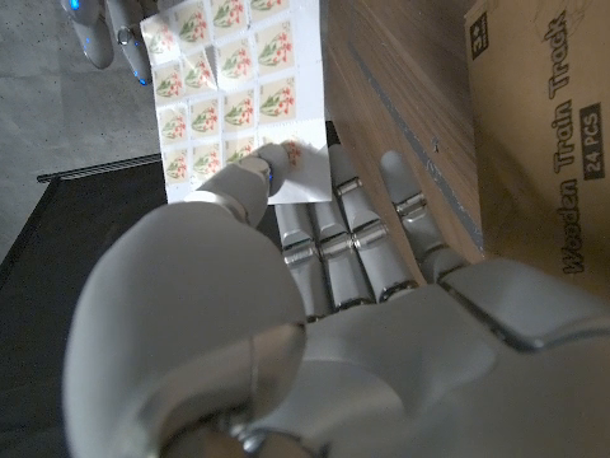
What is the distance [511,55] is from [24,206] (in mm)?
1484

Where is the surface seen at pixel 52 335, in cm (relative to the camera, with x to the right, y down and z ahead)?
(-48.2, 18.8, 55.4)

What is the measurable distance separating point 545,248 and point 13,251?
3.272ft

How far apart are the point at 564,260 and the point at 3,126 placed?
1.325 metres

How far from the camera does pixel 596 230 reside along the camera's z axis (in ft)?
0.426

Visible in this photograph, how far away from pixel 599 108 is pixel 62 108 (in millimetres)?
1184

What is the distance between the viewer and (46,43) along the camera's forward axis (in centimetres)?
77.8

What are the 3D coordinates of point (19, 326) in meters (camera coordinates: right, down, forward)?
(-0.560, 0.177, 0.572)

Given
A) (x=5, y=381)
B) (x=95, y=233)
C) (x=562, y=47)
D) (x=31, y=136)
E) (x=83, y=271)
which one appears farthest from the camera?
(x=31, y=136)

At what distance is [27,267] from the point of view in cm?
66.8

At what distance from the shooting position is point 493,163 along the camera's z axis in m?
0.188

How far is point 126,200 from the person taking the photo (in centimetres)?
80.3

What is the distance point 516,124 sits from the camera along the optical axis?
0.544ft

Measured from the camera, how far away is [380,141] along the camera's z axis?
0.547 m

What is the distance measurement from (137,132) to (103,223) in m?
0.358

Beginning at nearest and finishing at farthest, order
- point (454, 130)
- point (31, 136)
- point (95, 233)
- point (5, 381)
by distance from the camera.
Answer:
point (454, 130), point (5, 381), point (95, 233), point (31, 136)

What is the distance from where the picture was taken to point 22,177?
3.319 feet

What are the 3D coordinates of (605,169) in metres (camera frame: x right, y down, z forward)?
(0.136, -0.024, 0.124)

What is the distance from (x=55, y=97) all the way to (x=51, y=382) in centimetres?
75.9

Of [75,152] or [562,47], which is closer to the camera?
[562,47]

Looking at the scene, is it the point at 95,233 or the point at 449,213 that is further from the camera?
the point at 95,233

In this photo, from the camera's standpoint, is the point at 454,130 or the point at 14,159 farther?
the point at 14,159

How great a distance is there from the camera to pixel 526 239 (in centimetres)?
17.0
